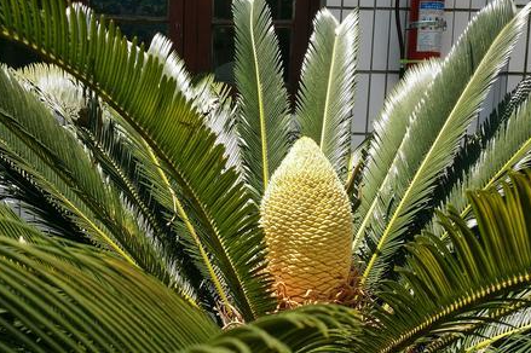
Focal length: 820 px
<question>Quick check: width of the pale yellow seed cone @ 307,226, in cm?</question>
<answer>I'd put it at 21.1 centimeters.</answer>
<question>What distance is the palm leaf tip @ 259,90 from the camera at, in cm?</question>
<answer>Roughly 252.7 centimeters.</answer>
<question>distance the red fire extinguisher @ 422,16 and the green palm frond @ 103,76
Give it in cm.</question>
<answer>Looks like 175.1 centimeters.</answer>
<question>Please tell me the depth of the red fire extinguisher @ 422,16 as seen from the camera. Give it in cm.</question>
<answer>I'd say 319.8 centimeters.</answer>
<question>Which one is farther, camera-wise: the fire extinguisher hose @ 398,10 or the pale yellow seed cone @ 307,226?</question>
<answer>Farther: the fire extinguisher hose</answer>
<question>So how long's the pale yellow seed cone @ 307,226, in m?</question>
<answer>0.395 meters end to end.</answer>
